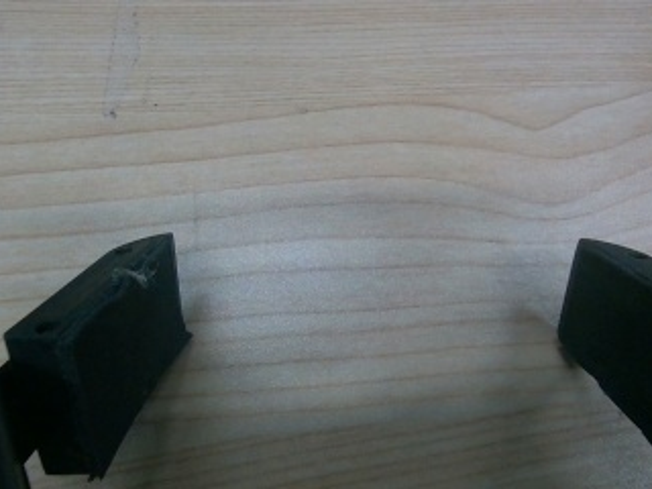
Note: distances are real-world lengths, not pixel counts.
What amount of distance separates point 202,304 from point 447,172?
0.235 ft

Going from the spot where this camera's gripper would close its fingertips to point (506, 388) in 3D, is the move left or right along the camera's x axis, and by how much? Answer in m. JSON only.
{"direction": "right", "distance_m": 0.028}

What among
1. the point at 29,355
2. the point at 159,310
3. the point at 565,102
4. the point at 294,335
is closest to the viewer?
the point at 29,355

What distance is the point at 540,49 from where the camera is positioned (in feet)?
0.457

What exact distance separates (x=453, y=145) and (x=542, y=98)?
1.33 inches

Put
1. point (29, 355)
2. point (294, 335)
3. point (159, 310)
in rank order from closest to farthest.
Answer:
1. point (29, 355)
2. point (159, 310)
3. point (294, 335)

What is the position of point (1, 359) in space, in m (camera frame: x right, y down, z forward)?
(-0.072, 0.026, 0.098)

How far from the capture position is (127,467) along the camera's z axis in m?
0.089

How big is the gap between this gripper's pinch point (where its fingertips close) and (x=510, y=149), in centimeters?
5.4

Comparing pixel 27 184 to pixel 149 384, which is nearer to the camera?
pixel 149 384

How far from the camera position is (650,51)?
139 millimetres

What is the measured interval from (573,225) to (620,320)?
4.6 cm

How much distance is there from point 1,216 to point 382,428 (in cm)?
10.7

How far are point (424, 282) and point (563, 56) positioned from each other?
92 mm

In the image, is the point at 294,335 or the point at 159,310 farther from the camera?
the point at 294,335

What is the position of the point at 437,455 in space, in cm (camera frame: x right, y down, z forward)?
(2.3, 4.3, 8.9)

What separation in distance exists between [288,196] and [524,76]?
8.3cm

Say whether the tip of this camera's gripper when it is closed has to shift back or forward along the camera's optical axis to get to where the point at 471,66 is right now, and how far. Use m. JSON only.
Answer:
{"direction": "forward", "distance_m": 0.023}

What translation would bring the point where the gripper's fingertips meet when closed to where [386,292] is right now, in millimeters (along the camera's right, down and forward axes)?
(3, 4, -9)

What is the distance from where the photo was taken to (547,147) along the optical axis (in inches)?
4.83

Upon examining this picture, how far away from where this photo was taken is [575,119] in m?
0.127

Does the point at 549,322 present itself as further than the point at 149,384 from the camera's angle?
Yes

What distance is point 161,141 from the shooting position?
0.124 meters

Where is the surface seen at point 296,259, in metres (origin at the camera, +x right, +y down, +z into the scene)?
(-0.007, 0.004, 0.108)

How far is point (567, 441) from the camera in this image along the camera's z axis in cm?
9.0

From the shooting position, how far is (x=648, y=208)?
114 millimetres

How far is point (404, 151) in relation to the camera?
4.81 inches
